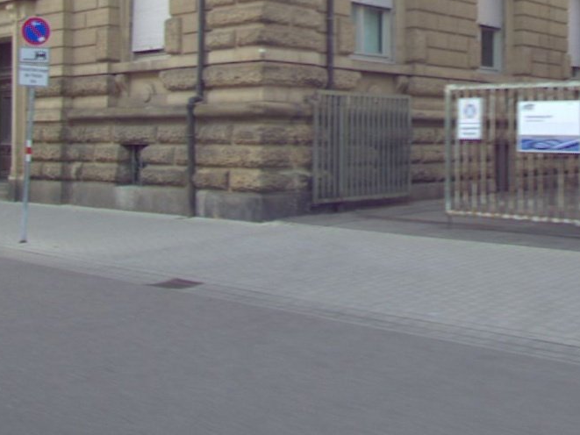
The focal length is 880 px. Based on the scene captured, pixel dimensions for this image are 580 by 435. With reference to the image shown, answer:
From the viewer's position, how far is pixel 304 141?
15.1 meters

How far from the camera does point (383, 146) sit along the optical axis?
16.7 m

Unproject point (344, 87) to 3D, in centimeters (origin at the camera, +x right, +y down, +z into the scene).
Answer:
(102, -234, 1611)

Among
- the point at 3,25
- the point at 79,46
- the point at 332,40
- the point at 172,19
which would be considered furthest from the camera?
the point at 3,25

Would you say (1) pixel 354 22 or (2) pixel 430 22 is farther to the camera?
(2) pixel 430 22

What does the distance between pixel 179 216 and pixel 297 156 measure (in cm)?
266

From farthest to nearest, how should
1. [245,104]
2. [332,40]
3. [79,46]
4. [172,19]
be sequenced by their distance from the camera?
[79,46], [172,19], [332,40], [245,104]

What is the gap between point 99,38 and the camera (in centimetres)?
1801

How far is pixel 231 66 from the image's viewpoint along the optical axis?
1502 centimetres

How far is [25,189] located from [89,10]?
4.14m

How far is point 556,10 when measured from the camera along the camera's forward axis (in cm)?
2179

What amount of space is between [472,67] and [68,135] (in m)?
8.88

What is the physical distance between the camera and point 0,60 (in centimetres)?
2167

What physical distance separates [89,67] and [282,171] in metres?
5.88

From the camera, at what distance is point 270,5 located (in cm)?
1449

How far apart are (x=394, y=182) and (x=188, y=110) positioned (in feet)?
13.7

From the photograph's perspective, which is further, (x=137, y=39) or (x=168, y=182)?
(x=137, y=39)

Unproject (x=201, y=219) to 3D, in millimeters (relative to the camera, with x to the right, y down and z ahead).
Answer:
(-1523, 27, 15504)

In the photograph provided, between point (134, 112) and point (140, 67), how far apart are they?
3.17 ft

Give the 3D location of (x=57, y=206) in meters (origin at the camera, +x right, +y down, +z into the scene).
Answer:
(-4.88, -0.25, 18.97)

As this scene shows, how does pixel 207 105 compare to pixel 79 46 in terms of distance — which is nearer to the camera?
pixel 207 105

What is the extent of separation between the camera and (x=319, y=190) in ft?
50.3

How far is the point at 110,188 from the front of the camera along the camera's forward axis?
1788cm
